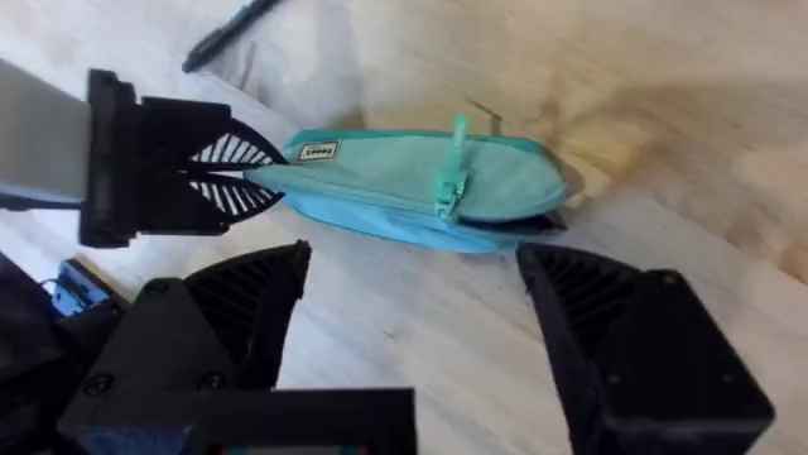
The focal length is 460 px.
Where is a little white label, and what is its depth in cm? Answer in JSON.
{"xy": [318, 151], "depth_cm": 35.2}
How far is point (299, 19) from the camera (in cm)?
39.6
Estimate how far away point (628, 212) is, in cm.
32.7
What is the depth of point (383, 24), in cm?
37.0
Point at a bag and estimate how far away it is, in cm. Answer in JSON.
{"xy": [456, 191], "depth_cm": 26.3}
